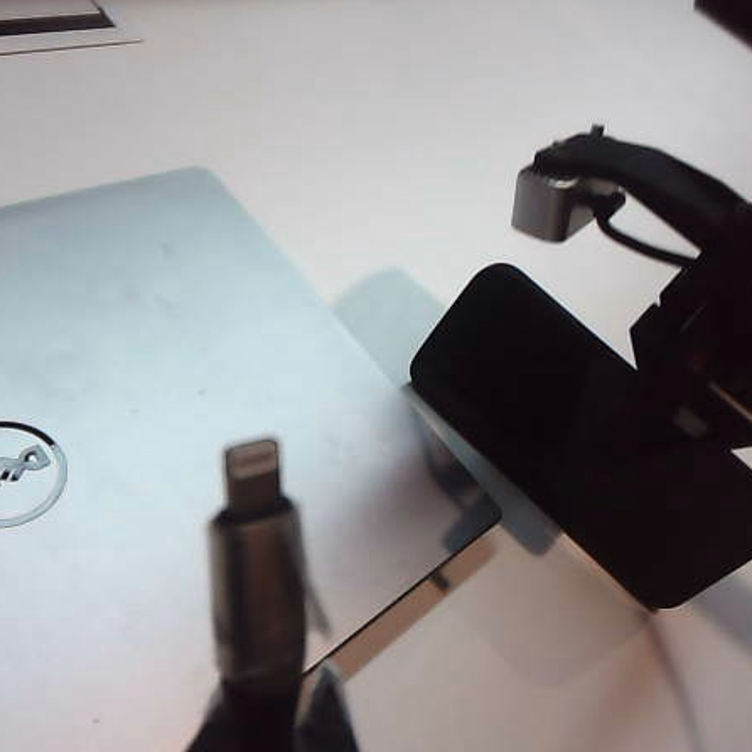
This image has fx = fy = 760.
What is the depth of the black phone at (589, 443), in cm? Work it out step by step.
Real size ≈ 16.3 cm
Edges: (444, 317), (734, 569)
Size in the image = √((734 - 444)² + (569 - 317)²) = 384 px
Distance from the camera = focal length × real size / size in the image = 760 × 16.3 / 384 = 32.3 cm
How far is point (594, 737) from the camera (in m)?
0.30
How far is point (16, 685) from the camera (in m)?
0.22
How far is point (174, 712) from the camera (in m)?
0.23
